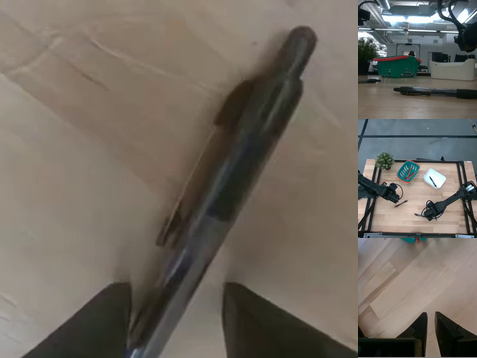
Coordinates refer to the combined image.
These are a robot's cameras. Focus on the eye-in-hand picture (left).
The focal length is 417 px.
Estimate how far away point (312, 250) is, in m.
0.10
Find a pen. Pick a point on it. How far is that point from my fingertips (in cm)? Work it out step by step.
Where the fingertips would meet: at (183, 300), depth ~ 10.9 cm
Pen: at (228, 179), depth ~ 9.2 cm
Ahead = object depth - fingertip depth = 9.2 - 10.9 = -1.7 cm
Right of the fingertips ~ 0.8 cm
Down from the fingertips ~ -2.9 cm
Total distance = sqrt(ahead**2 + right**2 + down**2) = sqrt((-1.7)**2 + 0.8**2 + (-2.9)**2) = 3.5 cm
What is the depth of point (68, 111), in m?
0.09
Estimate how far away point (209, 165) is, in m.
0.09
